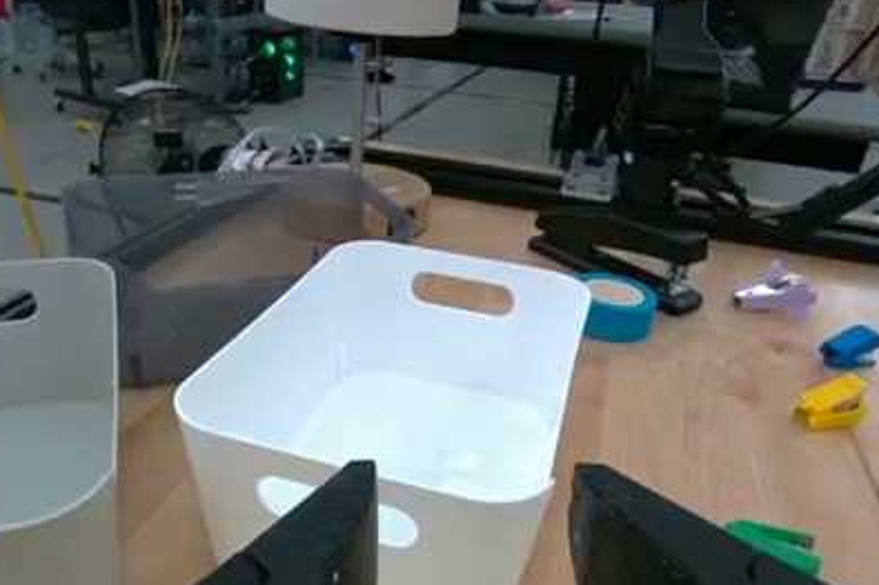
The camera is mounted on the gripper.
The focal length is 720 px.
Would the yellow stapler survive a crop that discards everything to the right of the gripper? no
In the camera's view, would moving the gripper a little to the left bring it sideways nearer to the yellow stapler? no
